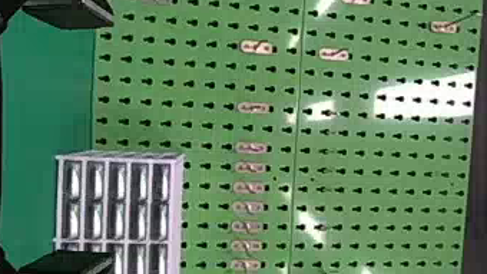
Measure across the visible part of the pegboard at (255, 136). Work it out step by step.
Physical size: about 97.7 cm
Opposite edges: (95, 136), (470, 136)
Size in the image = 470 - 95 = 375 px
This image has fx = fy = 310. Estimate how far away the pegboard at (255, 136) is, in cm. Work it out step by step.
Depth = focal length * physical size / size in the image = 310 * 97.7 / 375 = 80.8 cm
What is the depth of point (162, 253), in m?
0.606
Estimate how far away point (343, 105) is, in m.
0.798
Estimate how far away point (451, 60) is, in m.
0.828
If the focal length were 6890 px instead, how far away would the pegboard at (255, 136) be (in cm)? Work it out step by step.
Depth = focal length * physical size / size in the image = 6890 * 97.7 / 375 = 1795.1 cm
